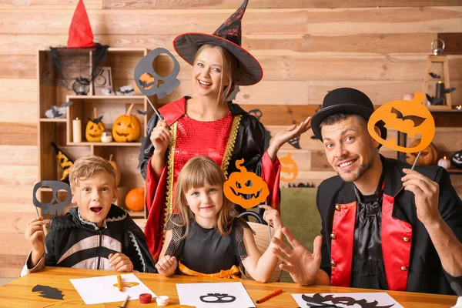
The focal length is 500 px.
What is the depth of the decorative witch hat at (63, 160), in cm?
421.5
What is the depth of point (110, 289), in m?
1.571
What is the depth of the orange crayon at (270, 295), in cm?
151.5
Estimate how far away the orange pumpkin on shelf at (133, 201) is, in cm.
405.1
